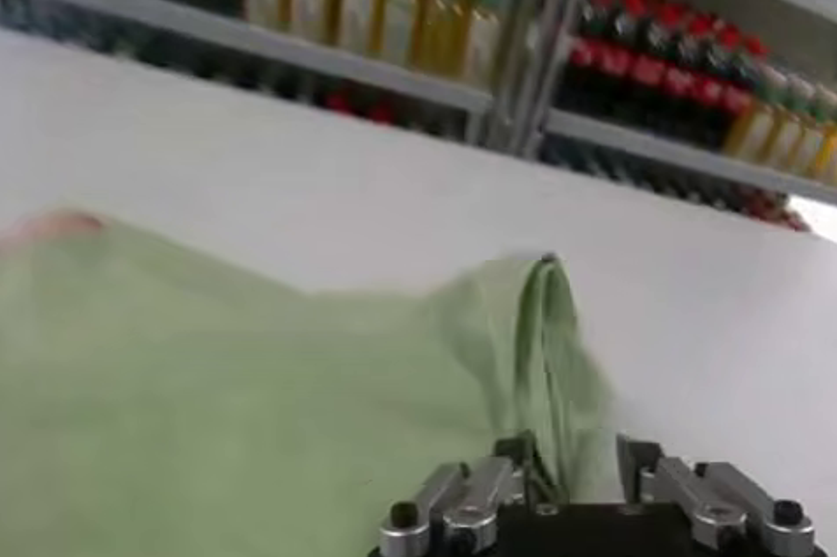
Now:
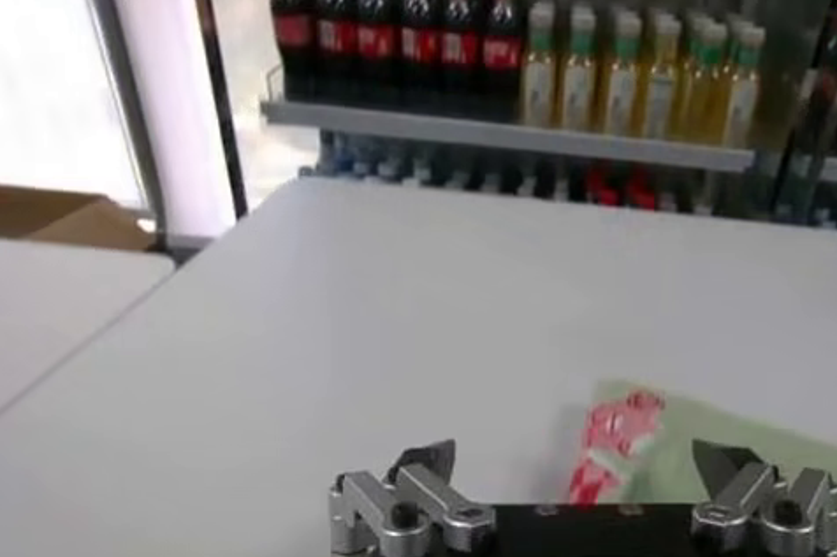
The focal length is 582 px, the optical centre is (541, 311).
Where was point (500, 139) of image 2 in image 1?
[217, 34]
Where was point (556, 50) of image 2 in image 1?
out of view
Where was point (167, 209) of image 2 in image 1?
out of view
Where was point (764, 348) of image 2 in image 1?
[325, 226]
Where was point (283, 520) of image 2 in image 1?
out of view
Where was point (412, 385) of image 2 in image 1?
out of view
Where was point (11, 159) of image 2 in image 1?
out of view
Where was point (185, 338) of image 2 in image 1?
out of view
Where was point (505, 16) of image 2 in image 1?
out of view
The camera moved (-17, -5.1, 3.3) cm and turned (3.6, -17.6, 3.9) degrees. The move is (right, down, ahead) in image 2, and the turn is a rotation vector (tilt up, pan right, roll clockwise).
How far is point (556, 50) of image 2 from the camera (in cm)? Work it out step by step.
In image 1: out of view, so can't triangulate
Depth by eye ≈ 102.0 cm
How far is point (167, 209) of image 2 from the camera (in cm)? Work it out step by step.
In image 1: out of view, so can't triangulate
Depth by eye ≈ 183.8 cm
